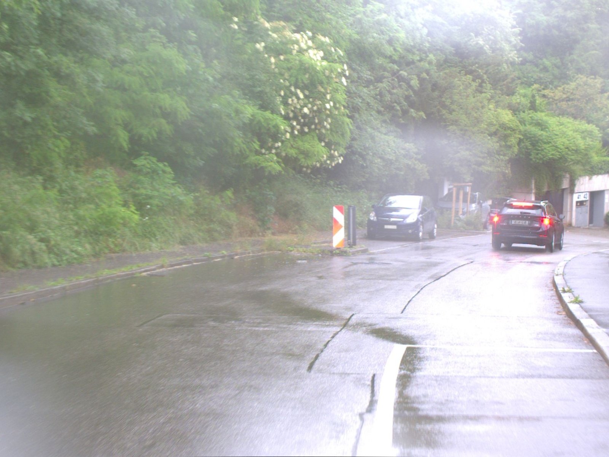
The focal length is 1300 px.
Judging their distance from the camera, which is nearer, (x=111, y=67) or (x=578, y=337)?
(x=578, y=337)

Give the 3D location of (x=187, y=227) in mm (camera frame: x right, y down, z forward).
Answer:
(-2617, -32, 29258)

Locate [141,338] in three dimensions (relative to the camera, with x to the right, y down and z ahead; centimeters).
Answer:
(-167, 112, 1337)

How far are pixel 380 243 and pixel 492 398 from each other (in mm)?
26841

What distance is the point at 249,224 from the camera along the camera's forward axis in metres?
33.6

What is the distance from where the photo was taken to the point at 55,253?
21836mm

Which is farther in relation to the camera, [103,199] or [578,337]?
[103,199]

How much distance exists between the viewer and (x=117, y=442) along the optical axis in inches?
318

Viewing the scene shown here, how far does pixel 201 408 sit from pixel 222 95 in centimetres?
2268

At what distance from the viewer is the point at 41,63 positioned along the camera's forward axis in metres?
23.4

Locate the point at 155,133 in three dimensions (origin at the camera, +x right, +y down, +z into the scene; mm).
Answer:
(-3305, -2074, 28802)

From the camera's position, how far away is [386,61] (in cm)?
4339

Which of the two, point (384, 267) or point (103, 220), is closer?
point (103, 220)

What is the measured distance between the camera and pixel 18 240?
20.5 metres

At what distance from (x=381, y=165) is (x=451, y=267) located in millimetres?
21317

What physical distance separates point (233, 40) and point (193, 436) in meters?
25.9

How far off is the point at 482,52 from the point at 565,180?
8.54 meters

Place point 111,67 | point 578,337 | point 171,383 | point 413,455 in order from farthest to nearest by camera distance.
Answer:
1. point 111,67
2. point 578,337
3. point 171,383
4. point 413,455

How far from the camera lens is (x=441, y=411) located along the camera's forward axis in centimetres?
946

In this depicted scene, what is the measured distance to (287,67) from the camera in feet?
116

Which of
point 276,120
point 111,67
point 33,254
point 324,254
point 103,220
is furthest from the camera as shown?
point 276,120

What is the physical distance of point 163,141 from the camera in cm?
3082

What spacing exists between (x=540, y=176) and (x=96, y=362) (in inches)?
2423
